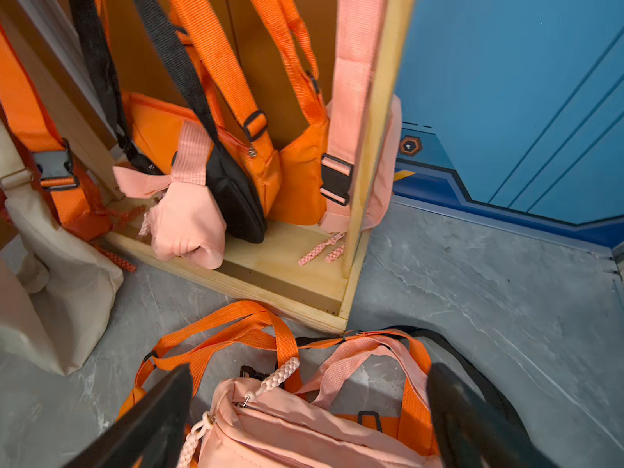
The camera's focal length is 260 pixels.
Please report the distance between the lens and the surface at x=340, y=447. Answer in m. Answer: 0.287 m
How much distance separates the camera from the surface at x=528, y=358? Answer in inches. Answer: 16.1 in
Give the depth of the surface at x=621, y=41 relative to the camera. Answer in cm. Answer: 31.5 cm
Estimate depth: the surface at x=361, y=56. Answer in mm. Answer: 220 mm
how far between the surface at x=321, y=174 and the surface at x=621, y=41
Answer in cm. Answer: 39.0 cm
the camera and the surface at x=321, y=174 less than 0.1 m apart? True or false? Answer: false
